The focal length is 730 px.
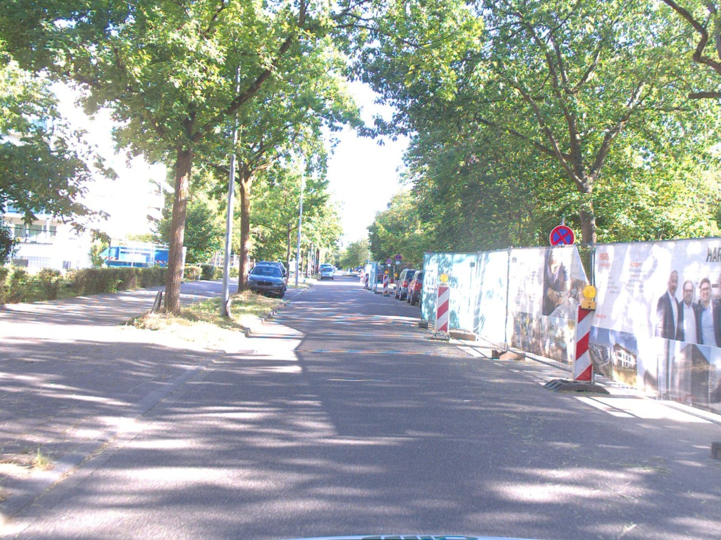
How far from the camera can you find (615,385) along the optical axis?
31.8 feet

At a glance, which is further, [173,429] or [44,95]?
[44,95]

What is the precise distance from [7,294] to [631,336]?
16224mm

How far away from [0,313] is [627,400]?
13.4 meters

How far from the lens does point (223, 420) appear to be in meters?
7.43

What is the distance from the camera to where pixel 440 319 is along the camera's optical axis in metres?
16.9

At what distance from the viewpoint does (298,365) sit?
38.0ft

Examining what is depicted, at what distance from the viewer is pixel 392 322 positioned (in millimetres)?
20779

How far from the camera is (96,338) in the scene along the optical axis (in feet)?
42.8

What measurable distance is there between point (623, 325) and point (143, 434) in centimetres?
590

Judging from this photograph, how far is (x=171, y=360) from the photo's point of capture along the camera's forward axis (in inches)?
443

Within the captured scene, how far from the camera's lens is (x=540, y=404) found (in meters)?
8.61

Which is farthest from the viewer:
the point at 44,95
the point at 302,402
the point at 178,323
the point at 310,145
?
the point at 310,145

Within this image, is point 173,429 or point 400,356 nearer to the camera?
point 173,429

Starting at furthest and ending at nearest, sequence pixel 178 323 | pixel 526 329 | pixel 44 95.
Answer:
pixel 44 95
pixel 178 323
pixel 526 329

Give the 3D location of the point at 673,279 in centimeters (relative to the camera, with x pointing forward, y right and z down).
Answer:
(799, 348, 10)

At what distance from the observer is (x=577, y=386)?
991 cm

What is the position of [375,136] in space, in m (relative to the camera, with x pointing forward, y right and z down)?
(21.55, 0.45, -3.77)

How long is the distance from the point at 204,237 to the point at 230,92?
120 ft

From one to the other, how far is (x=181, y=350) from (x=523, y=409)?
6546 millimetres

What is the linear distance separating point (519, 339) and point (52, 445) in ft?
28.6

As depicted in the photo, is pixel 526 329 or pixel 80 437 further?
pixel 526 329

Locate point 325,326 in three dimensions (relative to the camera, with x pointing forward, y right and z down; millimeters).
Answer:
(19446, -936, 1434)
